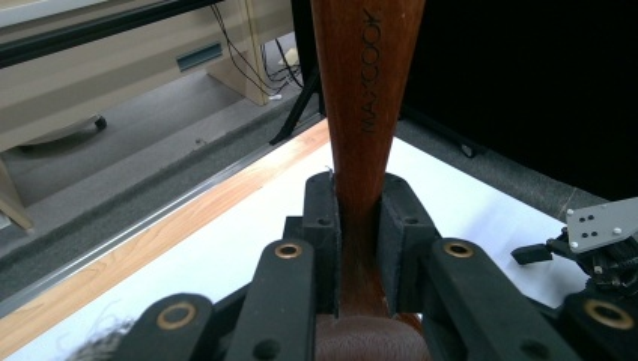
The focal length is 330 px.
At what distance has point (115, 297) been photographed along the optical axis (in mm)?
421

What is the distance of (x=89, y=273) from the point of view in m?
0.47

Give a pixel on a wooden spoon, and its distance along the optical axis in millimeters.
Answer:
[361,113], 72 millimeters

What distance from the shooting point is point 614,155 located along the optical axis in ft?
3.61

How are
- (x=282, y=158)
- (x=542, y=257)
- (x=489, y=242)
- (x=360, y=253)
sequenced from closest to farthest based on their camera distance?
(x=360, y=253)
(x=542, y=257)
(x=489, y=242)
(x=282, y=158)

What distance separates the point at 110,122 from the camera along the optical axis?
1.80 m

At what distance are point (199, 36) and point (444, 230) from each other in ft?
4.50

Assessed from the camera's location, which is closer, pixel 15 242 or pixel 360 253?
pixel 360 253

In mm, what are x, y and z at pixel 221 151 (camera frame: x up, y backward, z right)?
(146, -1602, -477)

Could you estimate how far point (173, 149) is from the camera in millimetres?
1622

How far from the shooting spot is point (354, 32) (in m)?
0.06

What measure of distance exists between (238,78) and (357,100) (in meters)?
1.93

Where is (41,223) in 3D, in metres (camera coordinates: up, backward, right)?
(-0.174, -1.327, -1.139)

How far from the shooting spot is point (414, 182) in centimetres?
53.9

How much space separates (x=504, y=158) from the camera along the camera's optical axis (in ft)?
4.86

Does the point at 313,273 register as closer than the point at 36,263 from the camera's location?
Yes

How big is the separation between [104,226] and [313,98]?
48.69 inches

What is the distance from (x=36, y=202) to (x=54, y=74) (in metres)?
0.62
